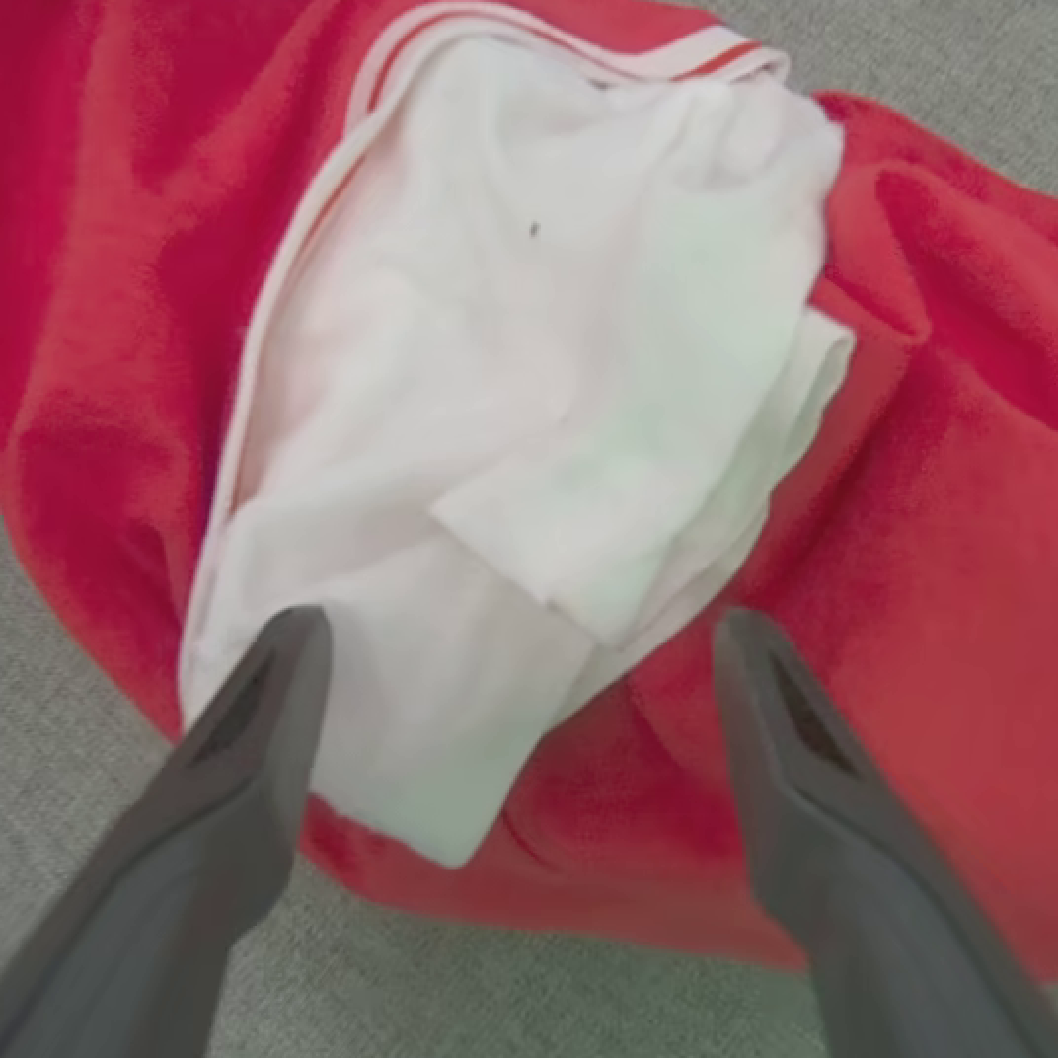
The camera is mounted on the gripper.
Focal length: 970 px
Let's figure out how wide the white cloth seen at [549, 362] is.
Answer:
About 0.065 meters
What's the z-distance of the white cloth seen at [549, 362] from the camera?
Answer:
About 0.110 meters
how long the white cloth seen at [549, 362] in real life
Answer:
About 0.096 meters
